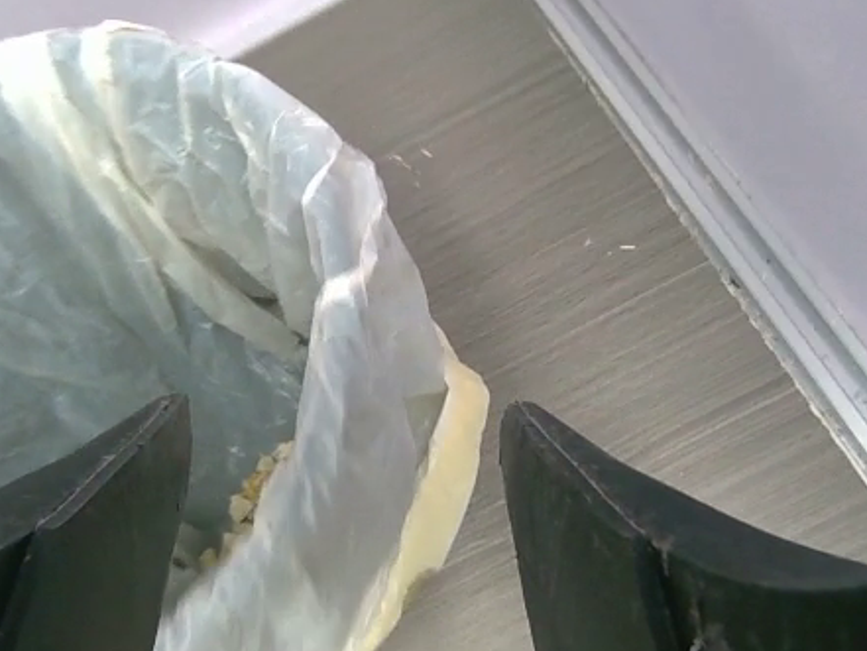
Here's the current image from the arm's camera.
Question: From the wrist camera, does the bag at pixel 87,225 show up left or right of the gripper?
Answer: Left.

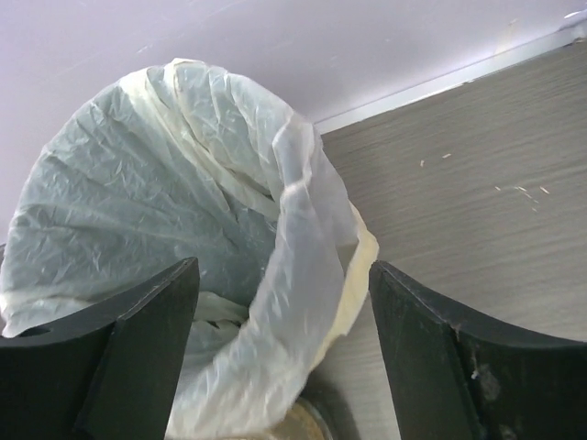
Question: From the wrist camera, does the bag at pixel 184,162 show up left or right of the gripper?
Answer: Left.

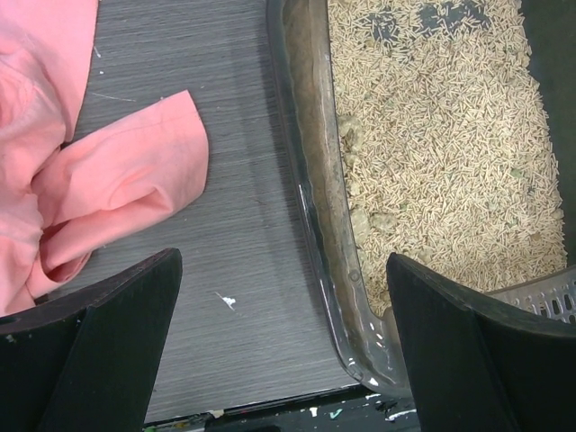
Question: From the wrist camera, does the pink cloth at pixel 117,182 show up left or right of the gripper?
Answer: Left.

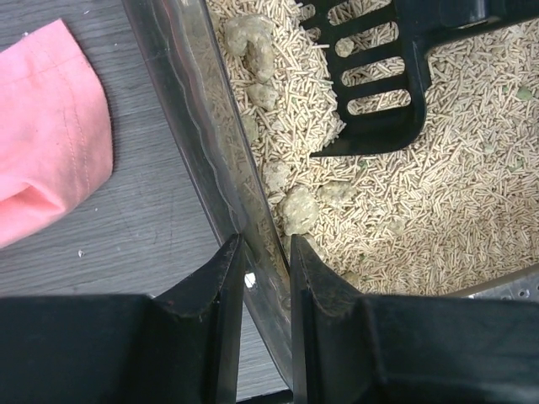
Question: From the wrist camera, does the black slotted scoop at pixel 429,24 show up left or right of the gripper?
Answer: Right.

